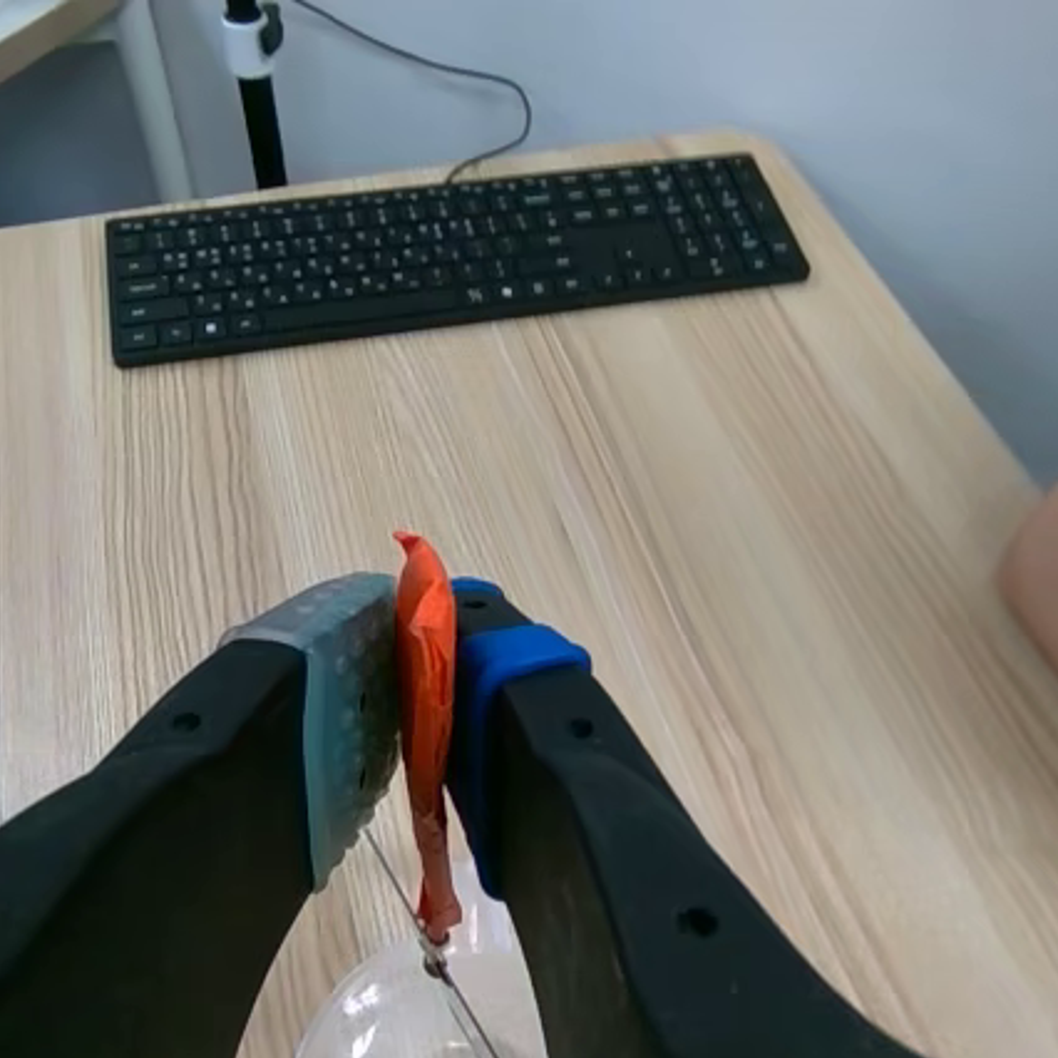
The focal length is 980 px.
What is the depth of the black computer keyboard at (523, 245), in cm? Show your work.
Physical span ~ 41.5 cm
Opposite edges: (109, 294), (780, 215)
Span in pixels = sqrt((780 - 109)**2 + (294 - 215)**2) = 676 px
Depth = focal length * physical span / span in pixels = 980 * 41.5 / 676 = 60.2 cm
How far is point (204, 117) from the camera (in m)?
0.918
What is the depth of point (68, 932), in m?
0.064
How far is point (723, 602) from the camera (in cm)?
47.4
